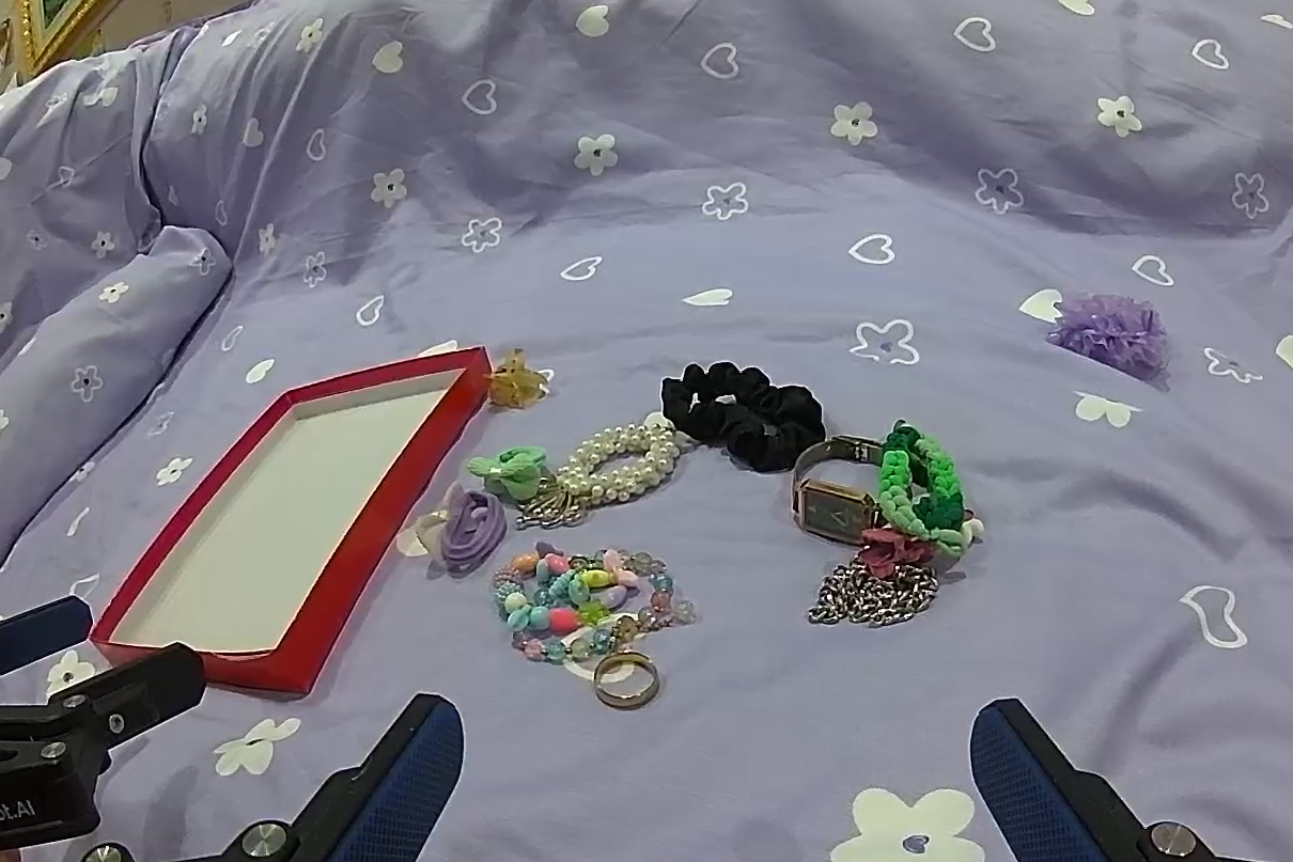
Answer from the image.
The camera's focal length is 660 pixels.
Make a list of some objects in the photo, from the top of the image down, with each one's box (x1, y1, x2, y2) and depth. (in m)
- purple pom-pom: [1047, 295, 1167, 381]; 0.326 m
- yellow hair clip: [488, 348, 547, 409]; 0.423 m
- black scrunchie: [661, 361, 826, 473]; 0.331 m
- pearl bracelet: [517, 413, 681, 528]; 0.324 m
- green hair tie: [877, 421, 966, 557]; 0.285 m
- wristwatch: [792, 436, 884, 545]; 0.280 m
- green hair tie: [466, 446, 546, 502]; 0.325 m
- purple hair tie: [434, 484, 508, 576]; 0.317 m
- colorful bead bracelet: [493, 543, 697, 663]; 0.271 m
- silver chain: [807, 558, 939, 627]; 0.254 m

